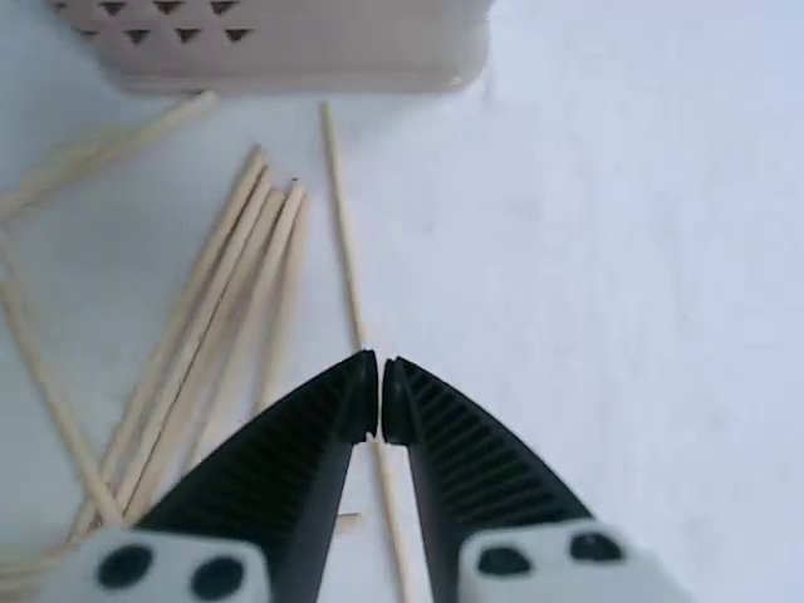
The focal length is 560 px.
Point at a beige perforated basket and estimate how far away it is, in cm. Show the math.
Location: (157, 44)
Edge pixels: (88, 45), (486, 45)
Size in pixels = 486 - 88 = 398 px
Actual size ~ 13.4 cm
Distance = focal length * actual size / size in pixels = 560 * 13.4 / 398 = 18.9 cm
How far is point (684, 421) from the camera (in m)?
0.202
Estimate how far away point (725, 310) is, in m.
0.206
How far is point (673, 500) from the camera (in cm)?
19.9
